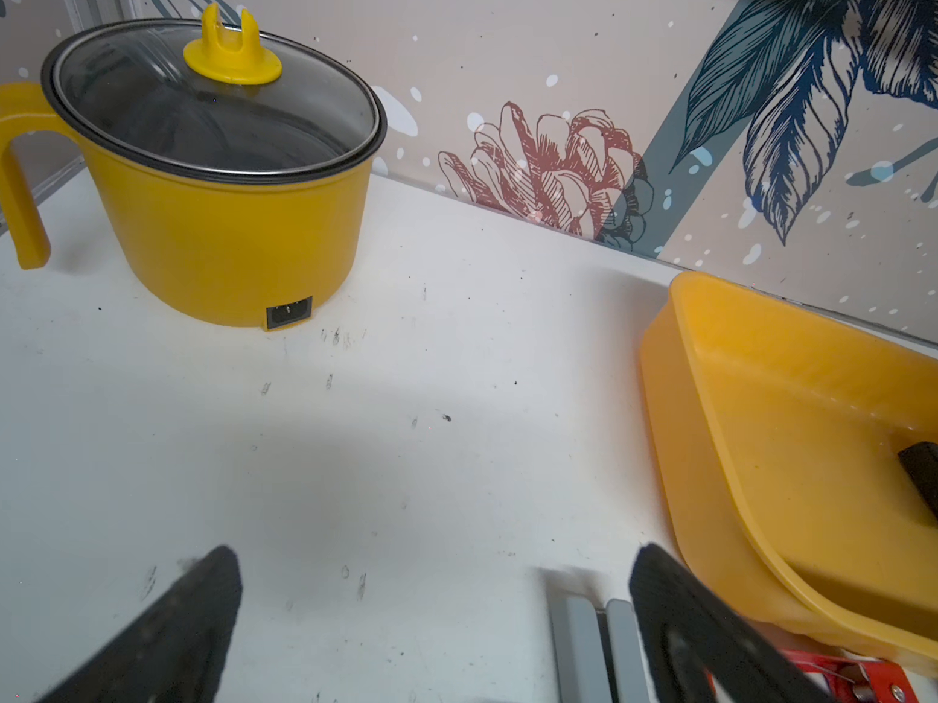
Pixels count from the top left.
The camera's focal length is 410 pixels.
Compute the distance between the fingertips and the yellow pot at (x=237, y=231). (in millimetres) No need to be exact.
About 187 mm.
